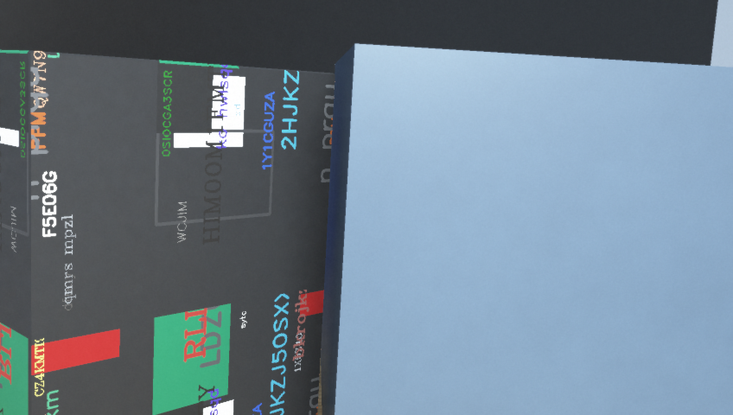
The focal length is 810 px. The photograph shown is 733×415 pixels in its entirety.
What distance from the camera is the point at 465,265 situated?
0.324 meters

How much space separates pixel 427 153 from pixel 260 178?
4.63 inches

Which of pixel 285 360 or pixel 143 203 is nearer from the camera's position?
pixel 143 203

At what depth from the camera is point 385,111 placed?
31.2 centimetres

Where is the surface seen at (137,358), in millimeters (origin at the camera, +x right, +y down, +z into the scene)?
(-104, 68, 368)

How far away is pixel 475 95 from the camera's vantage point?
1.029ft

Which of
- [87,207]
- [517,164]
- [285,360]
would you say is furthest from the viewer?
[285,360]

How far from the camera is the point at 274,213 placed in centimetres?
41.5

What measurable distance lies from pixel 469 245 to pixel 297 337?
0.495 feet

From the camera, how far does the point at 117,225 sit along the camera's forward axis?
35.1 cm

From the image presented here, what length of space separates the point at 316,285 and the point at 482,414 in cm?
14.0

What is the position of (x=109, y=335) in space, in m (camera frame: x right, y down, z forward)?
(-0.113, 0.056, 0.356)

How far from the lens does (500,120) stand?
31.6 cm

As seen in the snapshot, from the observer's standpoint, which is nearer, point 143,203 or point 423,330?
point 423,330

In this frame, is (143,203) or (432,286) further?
(143,203)

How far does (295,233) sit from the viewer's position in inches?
16.81

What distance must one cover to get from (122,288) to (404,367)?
0.130m

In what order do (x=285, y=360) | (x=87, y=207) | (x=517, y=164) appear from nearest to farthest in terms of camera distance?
(x=517, y=164)
(x=87, y=207)
(x=285, y=360)

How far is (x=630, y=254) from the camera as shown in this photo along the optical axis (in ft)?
1.074

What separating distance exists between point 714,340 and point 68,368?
270 mm

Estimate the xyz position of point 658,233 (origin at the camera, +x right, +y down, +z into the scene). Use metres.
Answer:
(0.117, 0.011, 0.327)

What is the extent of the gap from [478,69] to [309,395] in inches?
8.81

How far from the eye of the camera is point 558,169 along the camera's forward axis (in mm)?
320
